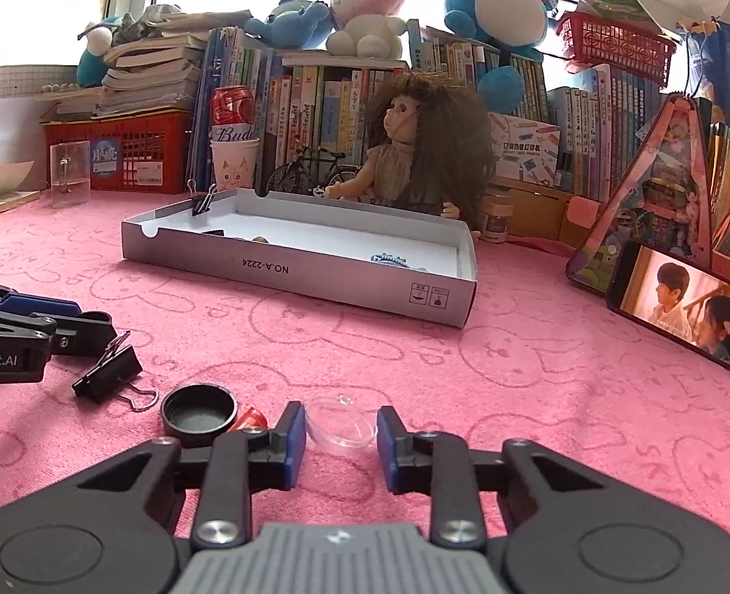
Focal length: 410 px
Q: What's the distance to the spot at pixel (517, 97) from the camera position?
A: 21.8 in
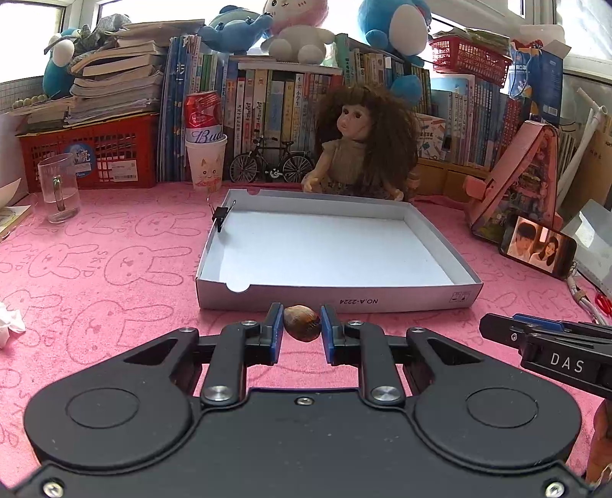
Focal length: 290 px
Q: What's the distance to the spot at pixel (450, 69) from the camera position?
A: 21.4 in
